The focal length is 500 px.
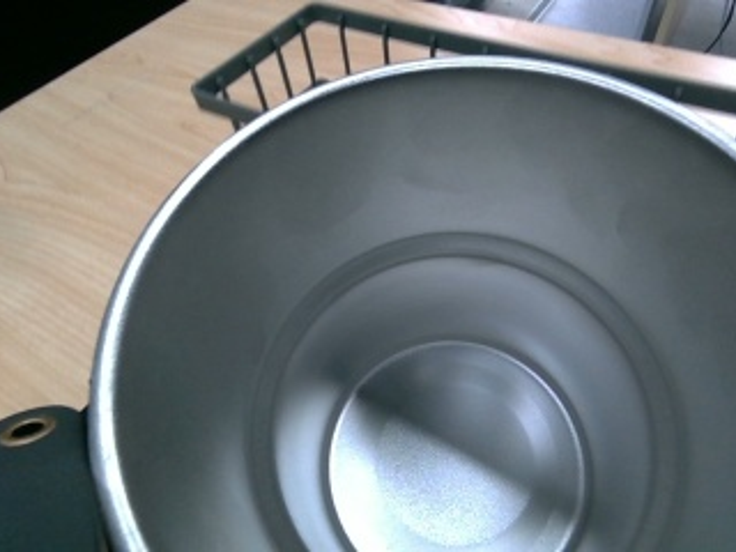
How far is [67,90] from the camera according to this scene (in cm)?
44.4

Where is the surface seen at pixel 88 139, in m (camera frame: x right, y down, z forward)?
(-0.214, -0.105, 0.394)

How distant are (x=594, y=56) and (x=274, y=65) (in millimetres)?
264

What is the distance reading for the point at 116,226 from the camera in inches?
12.88

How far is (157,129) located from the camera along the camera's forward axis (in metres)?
0.390

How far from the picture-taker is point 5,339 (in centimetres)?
28.3

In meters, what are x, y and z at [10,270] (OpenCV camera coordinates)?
(-0.217, -0.004, 0.314)

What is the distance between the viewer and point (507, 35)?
1.371ft

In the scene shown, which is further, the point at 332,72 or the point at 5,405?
the point at 332,72

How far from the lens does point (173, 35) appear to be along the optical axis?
489 mm

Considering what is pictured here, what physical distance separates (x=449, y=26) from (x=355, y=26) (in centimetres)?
22.5

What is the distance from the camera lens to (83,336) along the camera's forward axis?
0.276 meters

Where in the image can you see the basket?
[254,70]

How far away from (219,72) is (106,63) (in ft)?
1.038

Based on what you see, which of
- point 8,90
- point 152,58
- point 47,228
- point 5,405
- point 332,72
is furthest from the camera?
point 8,90

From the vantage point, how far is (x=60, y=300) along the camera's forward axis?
294 mm

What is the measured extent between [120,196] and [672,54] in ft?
1.383

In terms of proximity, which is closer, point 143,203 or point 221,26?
point 143,203
